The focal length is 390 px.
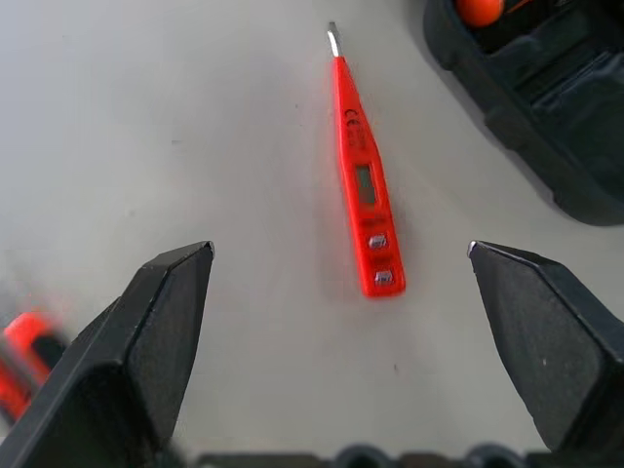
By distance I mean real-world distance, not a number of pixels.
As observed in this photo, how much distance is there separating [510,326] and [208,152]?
121 mm

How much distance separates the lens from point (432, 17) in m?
0.159

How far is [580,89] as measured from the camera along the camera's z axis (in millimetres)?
154

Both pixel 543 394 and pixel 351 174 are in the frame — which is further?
pixel 351 174

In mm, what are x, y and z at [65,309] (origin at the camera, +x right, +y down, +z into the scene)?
(-91, 28, 144)

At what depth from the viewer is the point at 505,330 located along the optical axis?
0.287ft

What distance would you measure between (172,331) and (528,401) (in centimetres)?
7.2

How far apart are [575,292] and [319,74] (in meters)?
0.125

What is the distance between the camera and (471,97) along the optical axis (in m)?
0.165

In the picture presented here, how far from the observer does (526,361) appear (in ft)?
0.257

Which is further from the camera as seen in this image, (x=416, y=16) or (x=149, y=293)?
(x=416, y=16)

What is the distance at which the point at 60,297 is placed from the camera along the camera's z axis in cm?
14.4

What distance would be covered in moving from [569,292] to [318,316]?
0.098 m

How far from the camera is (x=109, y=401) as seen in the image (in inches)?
2.38

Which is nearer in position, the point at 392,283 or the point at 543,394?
the point at 543,394

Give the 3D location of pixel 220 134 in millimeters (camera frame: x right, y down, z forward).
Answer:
(-36, -40, 155)

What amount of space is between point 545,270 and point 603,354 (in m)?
0.020

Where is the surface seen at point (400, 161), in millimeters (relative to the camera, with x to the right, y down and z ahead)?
(37, -30, 160)

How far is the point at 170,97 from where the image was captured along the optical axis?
0.154m

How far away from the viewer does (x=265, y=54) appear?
0.158 metres
